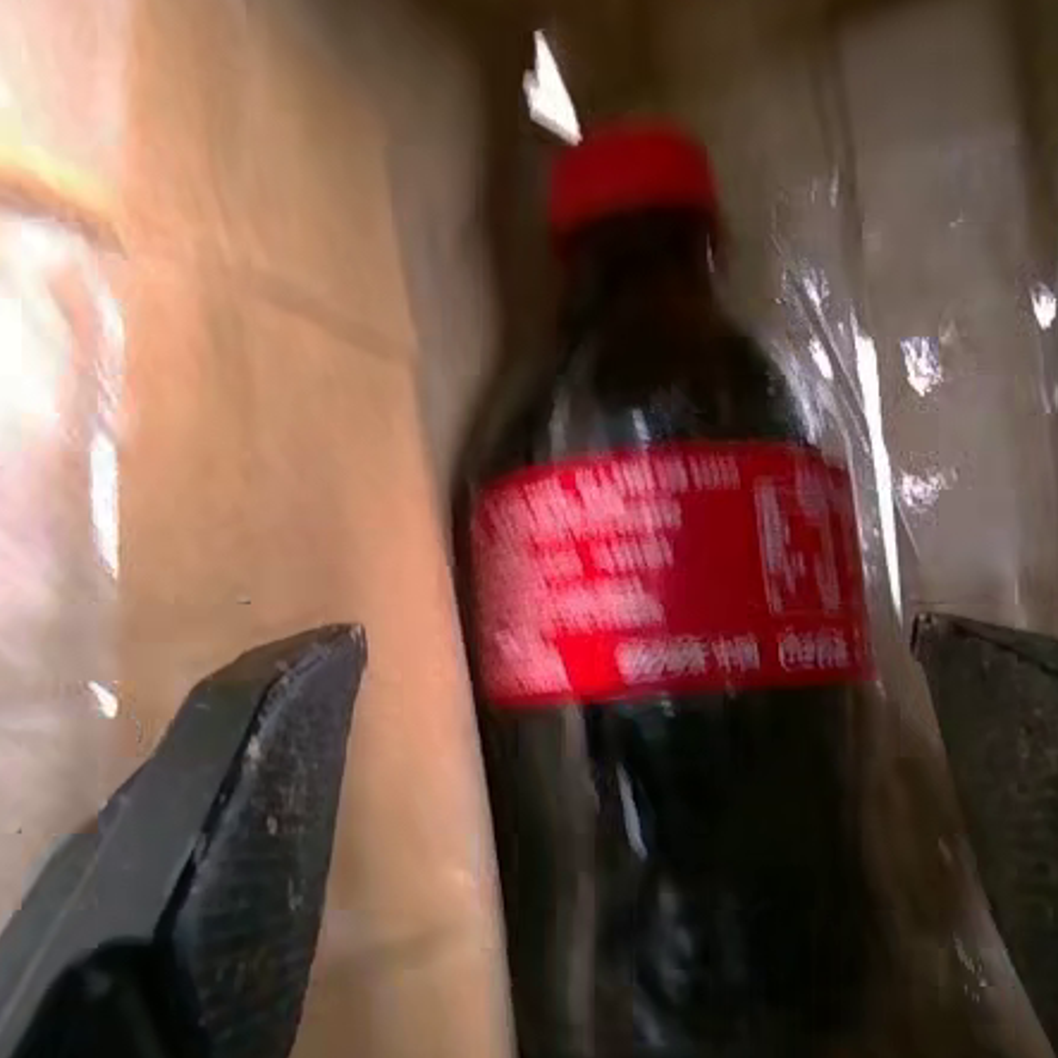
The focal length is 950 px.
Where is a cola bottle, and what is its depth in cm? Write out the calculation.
Position in the image: (660, 536)
Edges: (472, 652), (864, 610)
Size in pixels = sqrt((864 - 472)^2 + (652 - 610)^2) = 394 px
True size ≈ 5.7 cm
Distance = focal length * true size / size in pixels = 950 * 5.7 / 394 = 13.7 cm
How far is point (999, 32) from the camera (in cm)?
15.3
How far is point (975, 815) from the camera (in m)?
0.094
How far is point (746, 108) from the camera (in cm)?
17.2
